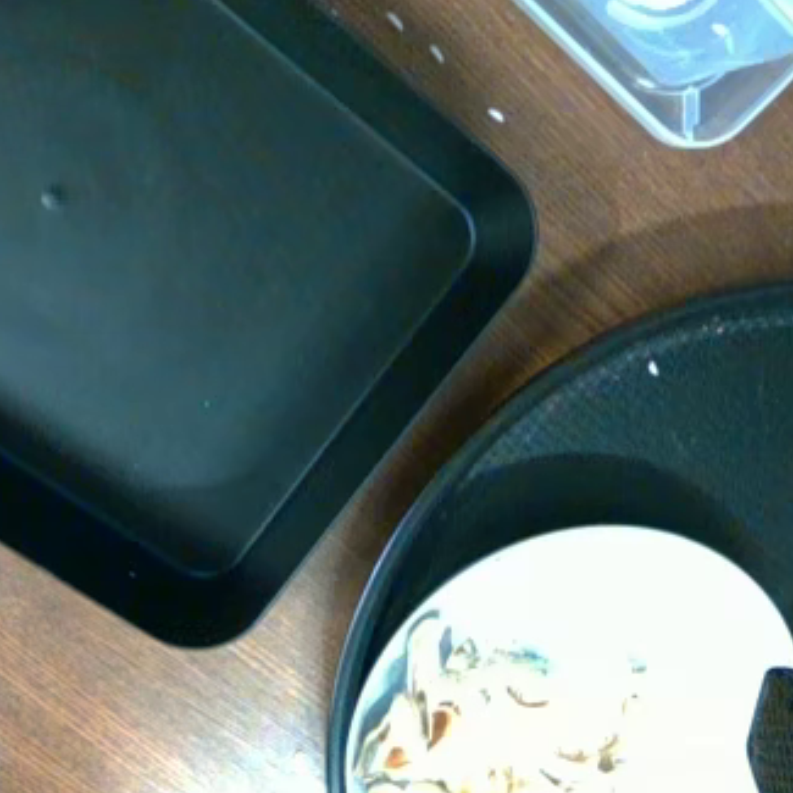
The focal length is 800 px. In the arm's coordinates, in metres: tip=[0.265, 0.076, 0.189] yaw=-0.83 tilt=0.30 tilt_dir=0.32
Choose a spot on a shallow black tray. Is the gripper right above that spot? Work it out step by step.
Shallow black tray: pixel (89, 237)
Going straight down, the gripper lands at: (308, 427)
Gap right in the picture ~ -0.073 m
Gap up in the picture ~ 0.067 m
Picture right, in the arm's axes = (cos(yaw), sin(yaw)) = (cos(-0.83), sin(-0.83)) = (0.675, -0.738)
Picture up, in the arm's axes = (-sin(yaw), cos(yaw)) = (0.738, 0.675)
Move = gap right * picture right + gap up * picture up = -0.073 * (0.675, -0.738) + 0.067 * (0.738, 0.675) = (0.000, 0.099) m
Target = tip + move = (0.265, 0.076) + (0.000, 0.099) = (0.265, 0.175) m
Length of the move = sqrt(0.000**2 + 0.099**2) = 0.099 m
Lined up (within 0.02 m)? 0.099 >= 0.02, so no
